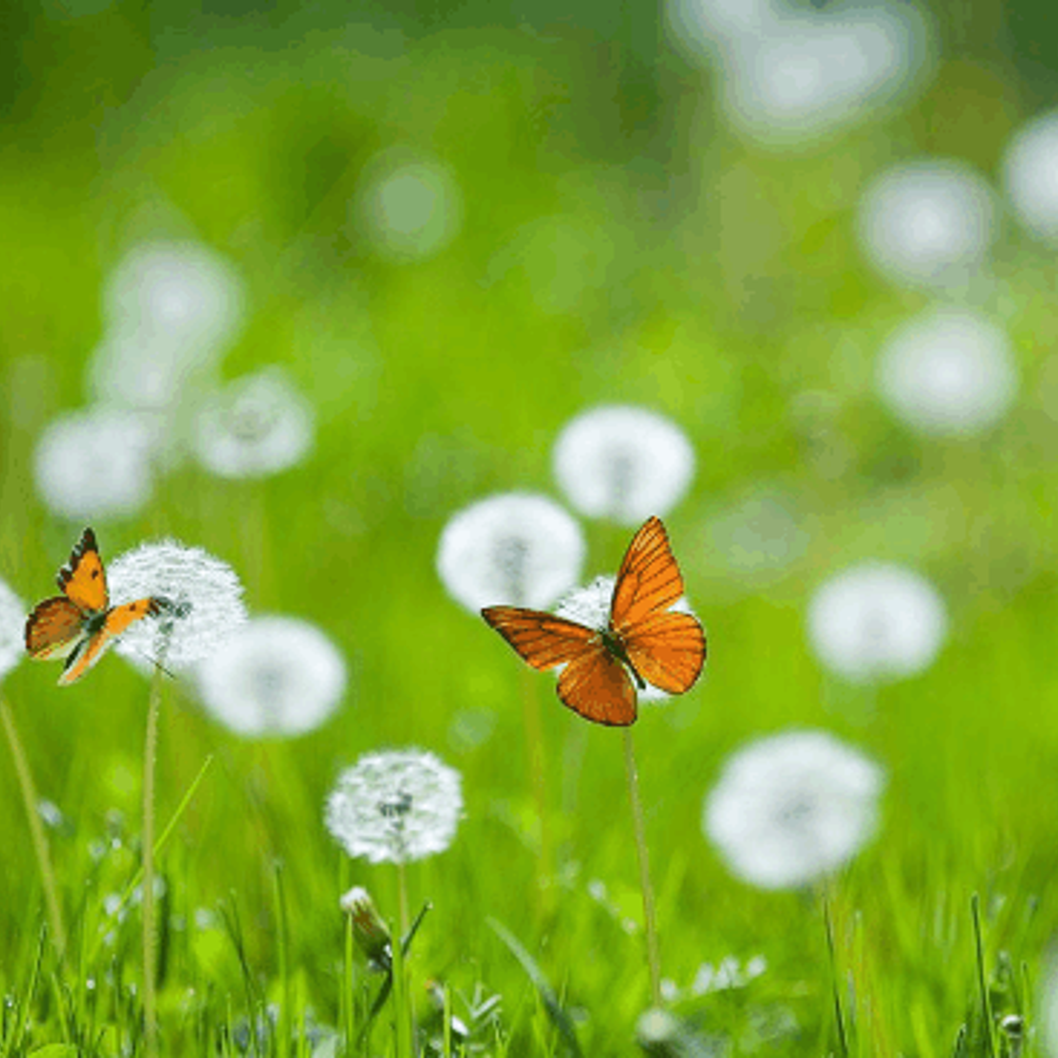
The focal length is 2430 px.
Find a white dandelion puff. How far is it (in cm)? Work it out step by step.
Pixel: (794, 808)
Endpoints: (713, 843), (883, 774)
Span in pixels = √((883 - 713)² + (843 - 774)²) = 183 px
True span ≈ 5.3 cm
Depth = focal length · true span / span in pixels = 2430 · 5.3 / 183 = 70.4 cm
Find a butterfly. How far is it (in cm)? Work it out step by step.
Pixel: (618, 641)
Endpoints: (540, 670), (681, 595)
Span in pixels = √((681 - 540)² + (670 - 595)²) = 160 px
True span ≈ 3.8 cm
Depth = focal length · true span / span in pixels = 2430 · 3.8 / 160 = 57.7 cm
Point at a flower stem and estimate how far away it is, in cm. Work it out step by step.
Pixel: (644, 869)
Endpoints: (627, 727), (658, 1004)
Span in pixels = √((658 - 627)² + (1004 - 727)²) = 279 px
True span ≈ 6.7 cm
Depth = focal length · true span / span in pixels = 2430 · 6.7 / 279 = 58.4 cm
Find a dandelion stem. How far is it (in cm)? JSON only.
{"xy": [36, 825], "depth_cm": 64.6}
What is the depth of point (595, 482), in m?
0.803
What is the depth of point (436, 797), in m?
0.643
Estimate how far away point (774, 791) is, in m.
0.699
